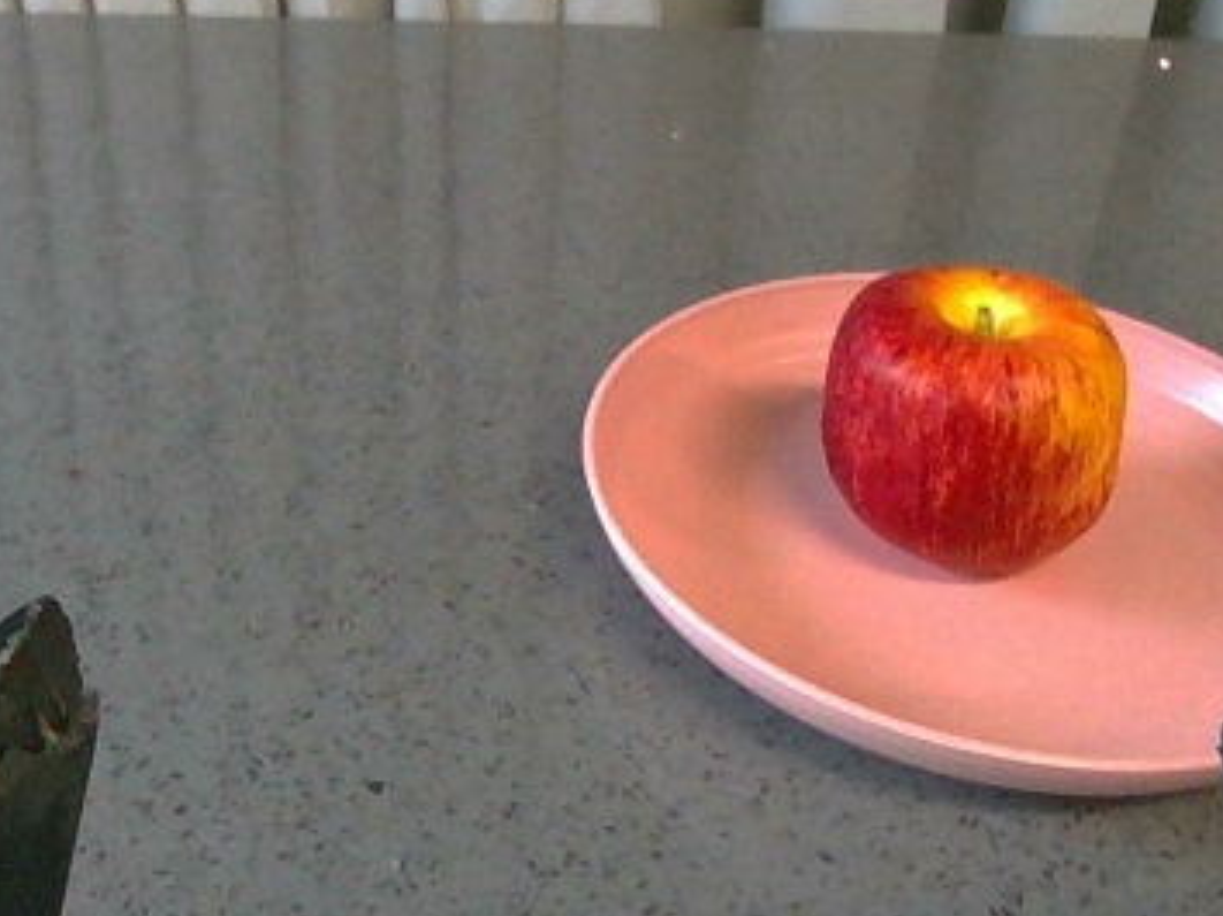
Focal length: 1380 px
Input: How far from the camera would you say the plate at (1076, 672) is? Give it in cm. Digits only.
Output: 31.0
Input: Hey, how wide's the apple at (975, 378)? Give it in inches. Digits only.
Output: 2.6
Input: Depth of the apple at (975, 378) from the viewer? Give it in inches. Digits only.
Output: 12.0
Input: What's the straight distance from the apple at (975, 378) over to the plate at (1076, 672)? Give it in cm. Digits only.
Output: 7.1
